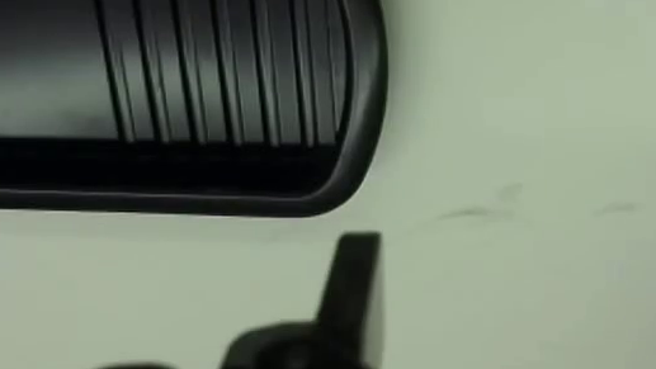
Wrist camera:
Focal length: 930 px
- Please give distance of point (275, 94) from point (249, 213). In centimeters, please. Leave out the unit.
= 5.5
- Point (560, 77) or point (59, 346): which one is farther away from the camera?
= point (59, 346)
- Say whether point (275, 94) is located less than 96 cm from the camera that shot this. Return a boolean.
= True
